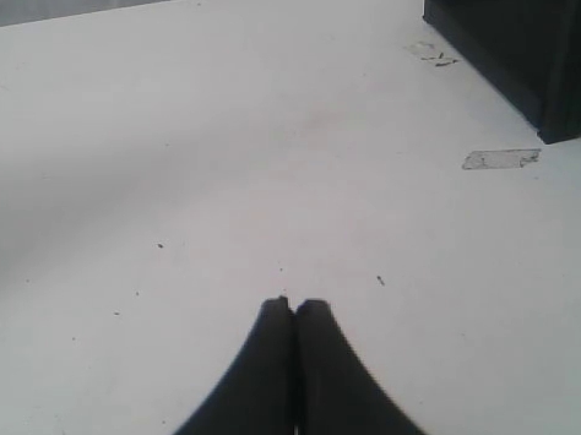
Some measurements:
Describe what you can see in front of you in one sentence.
A mostly bare, pale surface with scattered dark marks and scuffs, part of a dark object at the upper right, and my dark gripper at the bottom edge.

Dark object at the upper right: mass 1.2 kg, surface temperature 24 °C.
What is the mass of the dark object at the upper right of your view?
1.2 kg

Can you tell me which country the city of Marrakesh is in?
Morocco

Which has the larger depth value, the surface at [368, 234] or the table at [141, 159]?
table at [141, 159]

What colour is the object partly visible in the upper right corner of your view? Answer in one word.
Black

